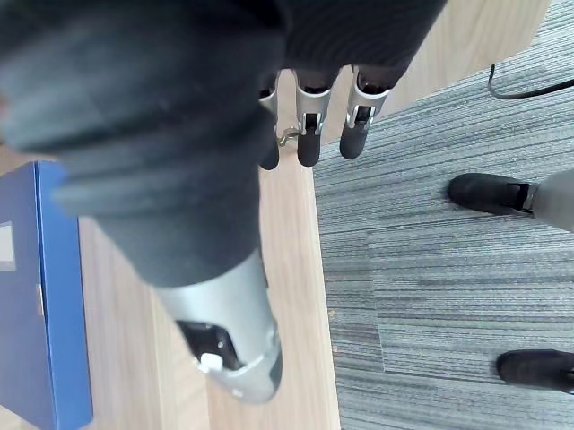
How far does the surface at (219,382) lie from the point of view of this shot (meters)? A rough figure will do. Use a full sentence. Along the camera's viewing axis, the surface at (219,382) is 0.07 meters out.
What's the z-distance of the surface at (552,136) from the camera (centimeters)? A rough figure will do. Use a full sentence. The surface at (552,136) appears at a camera distance of 48 centimeters.
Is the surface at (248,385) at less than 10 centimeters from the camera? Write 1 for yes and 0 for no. 1
